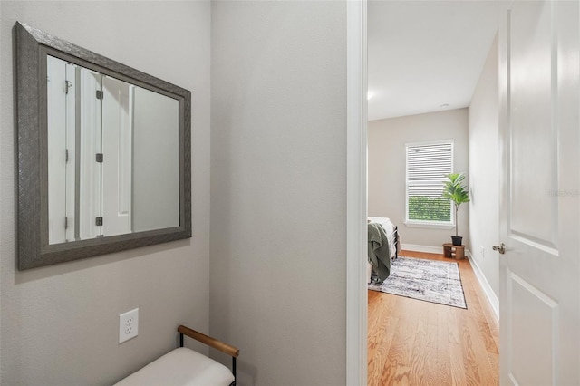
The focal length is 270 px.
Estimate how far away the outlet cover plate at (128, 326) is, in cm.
111.1
